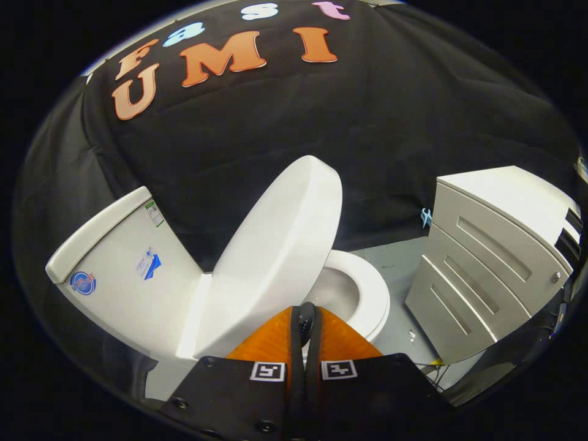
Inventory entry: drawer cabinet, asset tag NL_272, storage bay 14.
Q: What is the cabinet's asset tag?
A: NL_272
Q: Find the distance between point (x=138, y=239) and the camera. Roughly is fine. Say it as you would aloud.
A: thirty-six centimetres
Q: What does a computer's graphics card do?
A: It processes and renders images for display on a screen.
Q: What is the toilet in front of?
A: The toilet is in front of a black cloth backdrop.
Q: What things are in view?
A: A toilet, a drawer cabinet, cut-out letters, a black curtain and gripper fingers.
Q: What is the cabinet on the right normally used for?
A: It is used for storing things in its drawers.
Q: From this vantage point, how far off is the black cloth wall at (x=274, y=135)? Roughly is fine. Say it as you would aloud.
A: ninety centimetres
